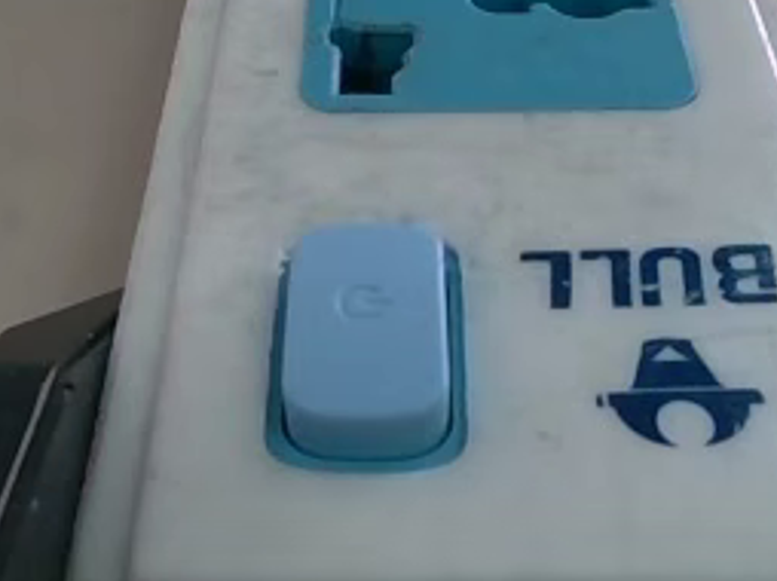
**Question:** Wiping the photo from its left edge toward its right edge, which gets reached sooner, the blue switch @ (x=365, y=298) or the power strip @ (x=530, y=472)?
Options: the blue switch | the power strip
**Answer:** the blue switch

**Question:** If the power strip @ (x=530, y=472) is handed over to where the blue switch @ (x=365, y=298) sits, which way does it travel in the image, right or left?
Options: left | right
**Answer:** left

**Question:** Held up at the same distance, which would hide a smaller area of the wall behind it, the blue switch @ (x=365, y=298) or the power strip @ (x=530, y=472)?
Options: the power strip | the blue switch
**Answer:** the blue switch

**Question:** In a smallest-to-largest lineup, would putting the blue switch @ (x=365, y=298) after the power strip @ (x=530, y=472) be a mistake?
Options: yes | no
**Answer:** yes

